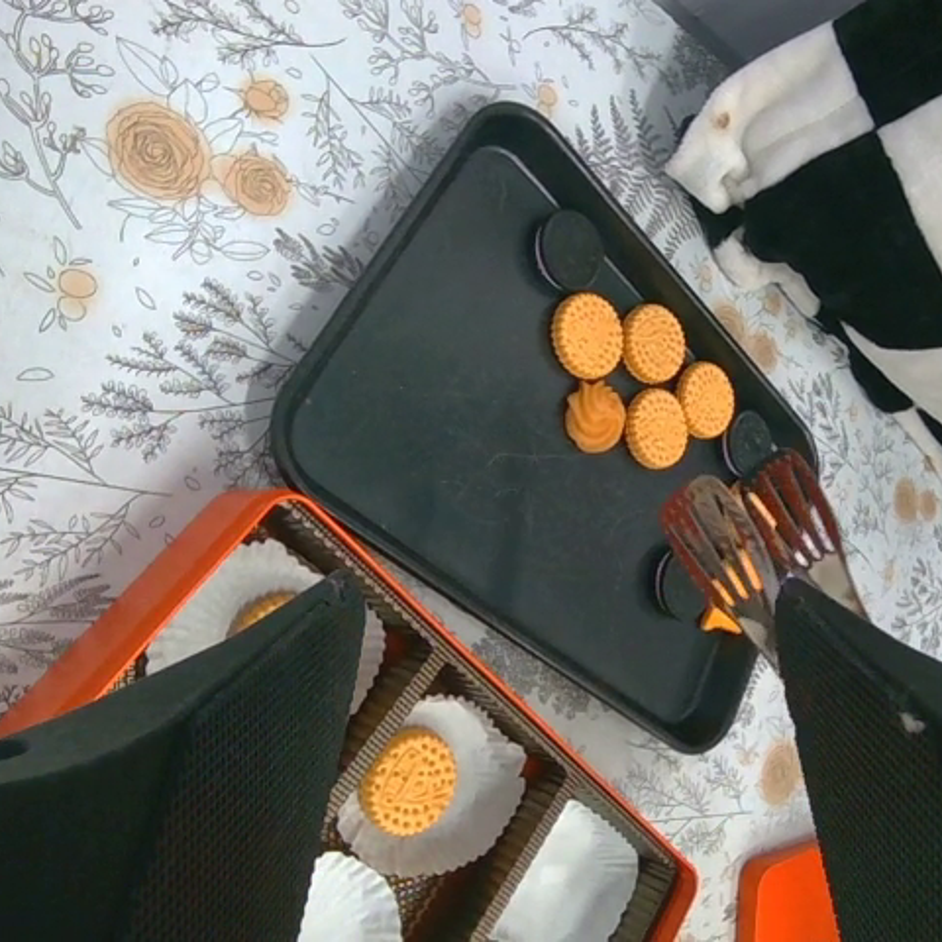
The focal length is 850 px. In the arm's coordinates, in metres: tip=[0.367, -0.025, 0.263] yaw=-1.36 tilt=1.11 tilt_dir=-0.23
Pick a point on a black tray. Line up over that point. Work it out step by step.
Black tray: at (420, 440)
Where the gripper would land: (203, 562)
Offset right in the picture ~ 0.116 m
Offset up in the picture ~ 0.057 m
Picture right, in the arm's axes = (cos(yaw), sin(yaw)) = (cos(-1.36), sin(-1.36)) = (0.209, -0.978)
Picture up, in the arm's axes = (-sin(yaw), cos(yaw)) = (0.978, 0.209)
Move = offset right * picture right + offset up * picture up = 0.116 * (0.209, -0.978) + 0.057 * (0.978, 0.209) = (0.080, -0.102) m
Target = tip + move = (0.367, -0.025) + (0.080, -0.102) = (0.447, -0.127) m
Distance to move = sqrt(0.080**2 + (-0.102)**2) = 0.130 m
Lined up before moving (within 0.02 m)? 0.130 >= 0.02, so no
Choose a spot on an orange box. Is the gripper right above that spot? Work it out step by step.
Orange box: at (448, 903)
Where the gripper would land: (203, 562)
Offset right in the picture ~ 0.125 m
Offset up in the picture ~ -0.165 m
Picture right, in the arm's axes = (cos(yaw), sin(yaw)) = (cos(-1.36), sin(-1.36)) = (0.209, -0.978)
Picture up, in the arm's axes = (-sin(yaw), cos(yaw)) = (0.978, 0.209)
Move = offset right * picture right + offset up * picture up = 0.125 * (0.209, -0.978) + (-0.165) * (0.978, 0.209) = (-0.135, -0.157) m
Target = tip + move = (0.367, -0.025) + (-0.135, -0.157) = (0.232, -0.182) m
Distance to move = sqrt((-0.135)**2 + (-0.157)**2) = 0.207 m
Lined up (within 0.02 m)? 0.207 >= 0.02, so no
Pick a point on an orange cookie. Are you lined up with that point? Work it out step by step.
Orange cookie: at (587, 334)
Where the gripper would land: (203, 562)
Offset right in the picture ~ 0.212 m
Offset up in the picture ~ 0.123 m
Picture right, in the arm's axes = (cos(yaw), sin(yaw)) = (cos(-1.36), sin(-1.36)) = (0.209, -0.978)
Picture up, in the arm's axes = (-sin(yaw), cos(yaw)) = (0.978, 0.209)
Move = offset right * picture right + offset up * picture up = 0.212 * (0.209, -0.978) + 0.123 * (0.978, 0.209) = (0.165, -0.182) m
Target = tip + move = (0.367, -0.025) + (0.165, -0.182) = (0.532, -0.207) m
Distance to move = sqrt(0.165**2 + (-0.182)**2) = 0.246 m
Lined up (within 0.02 m)? 0.246 >= 0.02, so no
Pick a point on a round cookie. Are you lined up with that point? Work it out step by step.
Round cookie: at (703, 387)
Where the gripper would land: (203, 562)
Offset right in the picture ~ 0.310 m
Offset up in the picture ~ 0.105 m
Picture right, in the arm's axes = (cos(yaw), sin(yaw)) = (cos(-1.36), sin(-1.36)) = (0.209, -0.978)
Picture up, in the arm's axes = (-sin(yaw), cos(yaw)) = (0.978, 0.209)
Move = offset right * picture right + offset up * picture up = 0.310 * (0.209, -0.978) + 0.105 * (0.978, 0.209) = (0.167, -0.281) m
Target = tip + move = (0.367, -0.025) + (0.167, -0.281) = (0.534, -0.306) m
Distance to move = sqrt(0.167**2 + (-0.281)**2) = 0.327 m
Lined up (within 0.02 m)? 0.327 >= 0.02, so no
